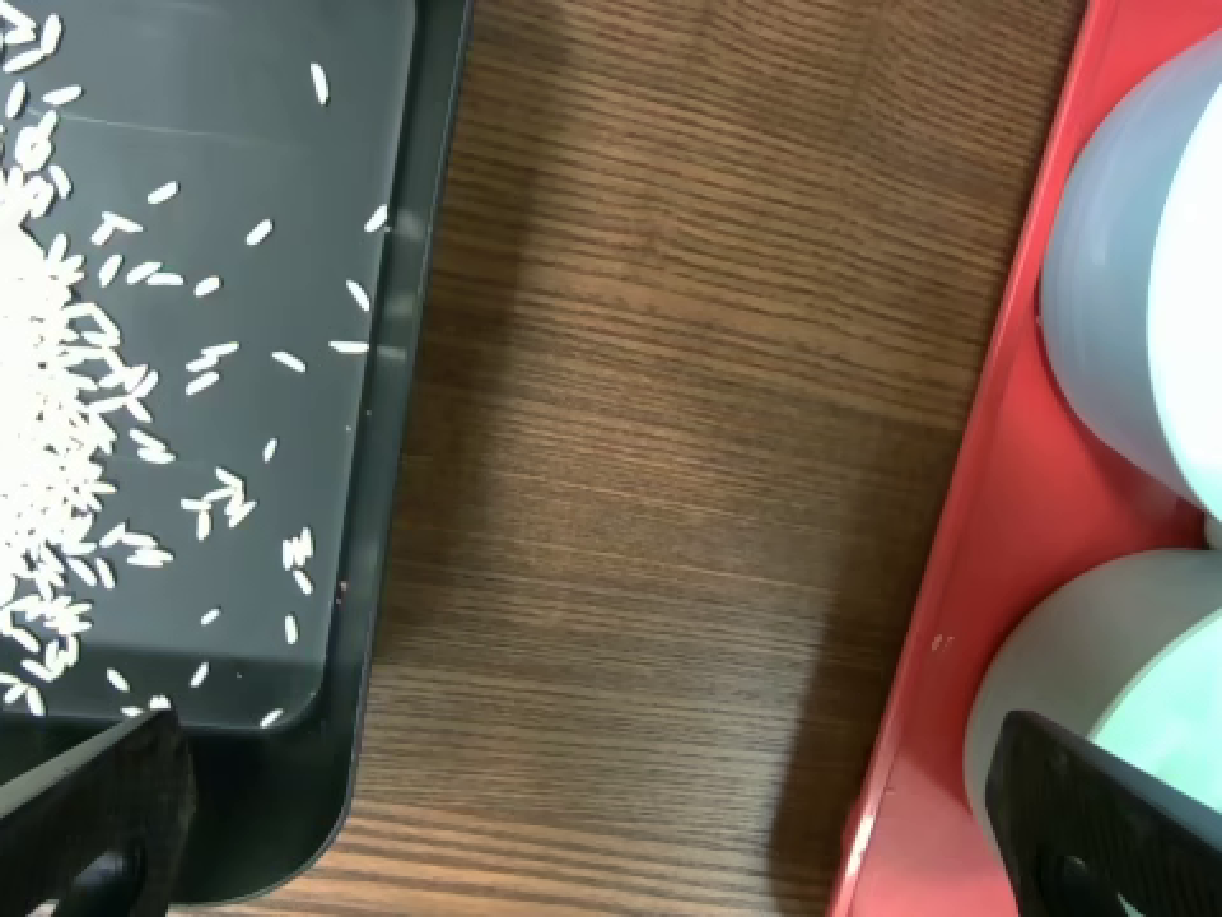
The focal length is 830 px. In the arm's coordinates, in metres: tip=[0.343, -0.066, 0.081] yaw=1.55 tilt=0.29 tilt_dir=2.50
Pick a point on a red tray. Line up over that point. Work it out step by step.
Red tray: at (1050, 510)
Spot straight below the gripper: (521, 522)
Offset right in the image ≈ 0.133 m
Offset up in the image ≈ -0.002 m
Image right, in the arm's axes = (cos(yaw), sin(yaw)) = (cos(1.55), sin(1.55)) = (0.021, 1.000)
Image up, in the arm's axes = (-sin(yaw), cos(yaw)) = (-1.000, 0.021)
Move = offset right × image right + offset up × image up = 0.133 × (0.021, 1.000) + (-0.002) × (-1.000, 0.021) = (0.005, 0.133) m
Goal = tip + move = (0.343, -0.066) + (0.005, 0.133) = (0.348, 0.067) m
Distance to move = √(0.005² + 0.133²) = 0.133 m
Lined up before moving (within 0.02 m)? 0.133 ≥ 0.02, so no
